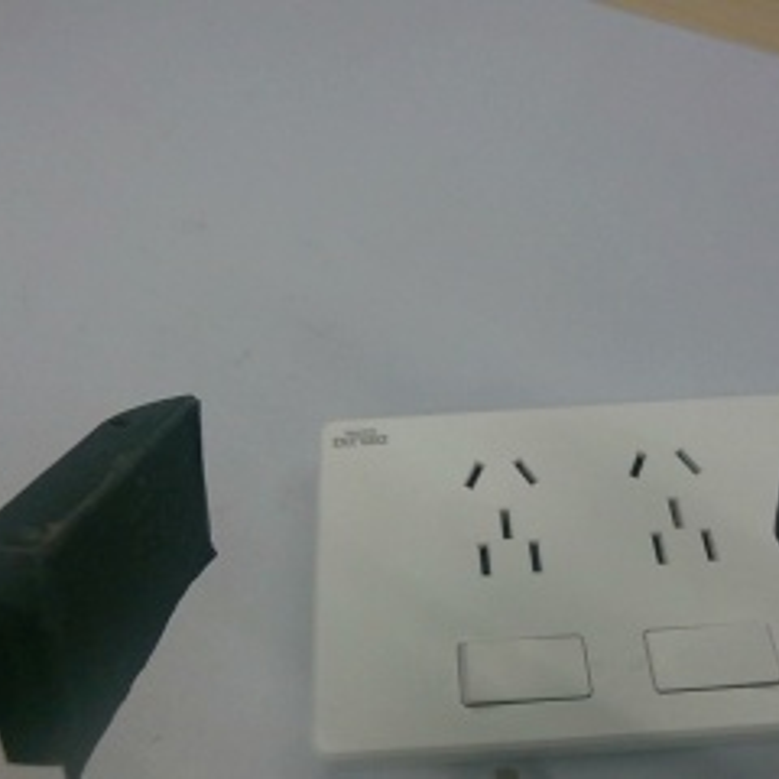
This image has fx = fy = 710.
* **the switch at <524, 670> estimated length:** 3 centimeters
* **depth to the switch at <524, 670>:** 16 centimeters
